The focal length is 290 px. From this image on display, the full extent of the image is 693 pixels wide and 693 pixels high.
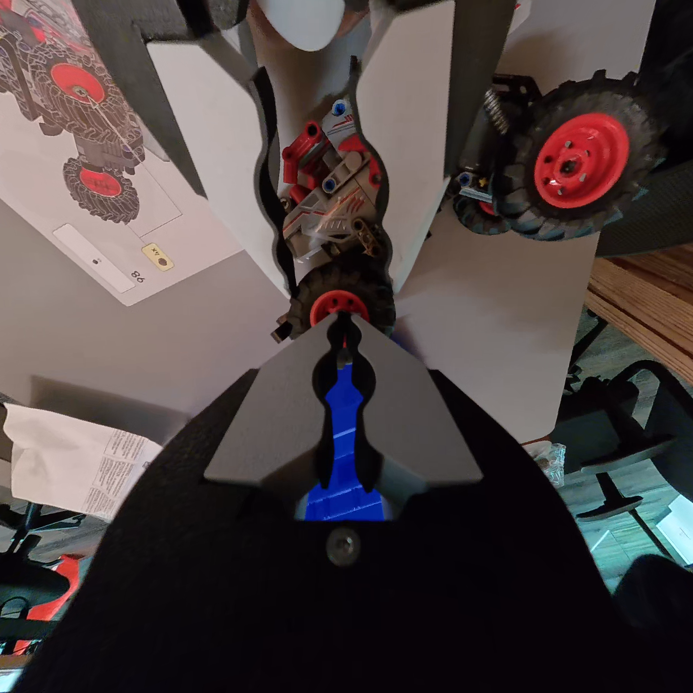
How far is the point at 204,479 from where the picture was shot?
6.4 centimetres

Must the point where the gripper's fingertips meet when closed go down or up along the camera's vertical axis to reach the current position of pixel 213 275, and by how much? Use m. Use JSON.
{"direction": "up", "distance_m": 0.043}

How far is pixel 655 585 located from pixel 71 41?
0.358 meters

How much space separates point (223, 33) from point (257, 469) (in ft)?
0.375

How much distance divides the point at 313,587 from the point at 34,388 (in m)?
0.395

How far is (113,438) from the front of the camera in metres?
0.299

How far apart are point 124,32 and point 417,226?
9.6cm

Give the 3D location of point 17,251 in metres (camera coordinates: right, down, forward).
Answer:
(-0.236, -0.068, 0.209)

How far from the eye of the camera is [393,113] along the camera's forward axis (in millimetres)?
83

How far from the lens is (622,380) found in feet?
3.382

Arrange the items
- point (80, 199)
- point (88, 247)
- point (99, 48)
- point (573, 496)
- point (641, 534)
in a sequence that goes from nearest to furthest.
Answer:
point (99, 48)
point (80, 199)
point (88, 247)
point (573, 496)
point (641, 534)

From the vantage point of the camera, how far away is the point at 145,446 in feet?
1.022

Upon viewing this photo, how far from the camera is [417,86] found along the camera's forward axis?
3.05 inches

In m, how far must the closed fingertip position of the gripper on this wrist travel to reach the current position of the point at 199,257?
0.144

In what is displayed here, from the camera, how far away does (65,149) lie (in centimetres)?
17.2

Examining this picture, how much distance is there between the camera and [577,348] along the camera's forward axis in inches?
50.55

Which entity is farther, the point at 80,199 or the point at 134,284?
the point at 134,284

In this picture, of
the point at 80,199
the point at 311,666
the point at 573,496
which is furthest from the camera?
the point at 573,496

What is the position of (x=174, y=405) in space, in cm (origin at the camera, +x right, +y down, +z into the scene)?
(-19.7, 6.7, 33.2)

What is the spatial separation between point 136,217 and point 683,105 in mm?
425

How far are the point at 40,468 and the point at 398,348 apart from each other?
434mm

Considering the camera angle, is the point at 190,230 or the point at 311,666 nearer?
the point at 311,666

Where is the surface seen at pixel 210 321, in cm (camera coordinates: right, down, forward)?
(-12.3, -2.3, 26.5)

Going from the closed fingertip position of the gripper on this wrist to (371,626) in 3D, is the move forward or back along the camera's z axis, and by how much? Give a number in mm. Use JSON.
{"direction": "back", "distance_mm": 111}

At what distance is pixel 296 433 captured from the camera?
7.5 centimetres

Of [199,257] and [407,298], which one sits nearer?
[199,257]

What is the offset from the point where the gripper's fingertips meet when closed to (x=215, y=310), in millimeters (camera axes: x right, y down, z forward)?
(-117, -17, 106)
